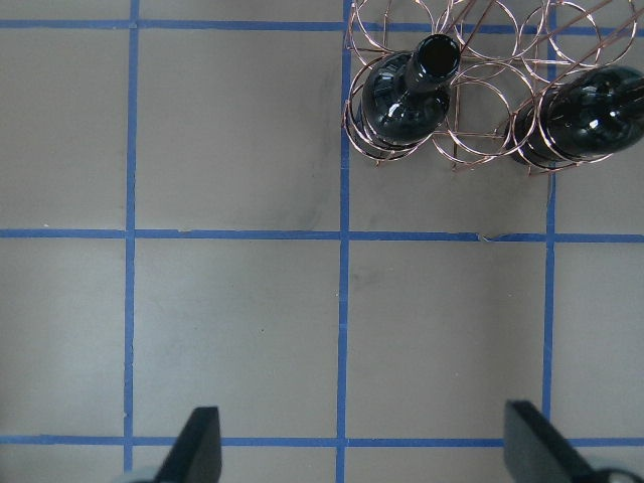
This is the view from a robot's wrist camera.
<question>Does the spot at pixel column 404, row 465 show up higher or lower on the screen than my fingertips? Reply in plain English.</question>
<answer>In the camera image, the spot at pixel column 404, row 465 appears lower than the fingertips.</answer>
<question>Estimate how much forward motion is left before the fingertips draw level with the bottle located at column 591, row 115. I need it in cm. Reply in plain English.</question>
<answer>The along-axis distance from the fingertips to the bottle located at column 591, row 115 works out to 22.3 cm.</answer>
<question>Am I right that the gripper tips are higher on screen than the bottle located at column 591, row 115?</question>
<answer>No.</answer>
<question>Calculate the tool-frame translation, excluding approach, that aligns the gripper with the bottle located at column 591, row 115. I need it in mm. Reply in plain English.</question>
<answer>The sideways and vertical offset from the gripper's axis to the bottle located at column 591, row 115 is 201 mm to the right and 139 mm up.</answer>
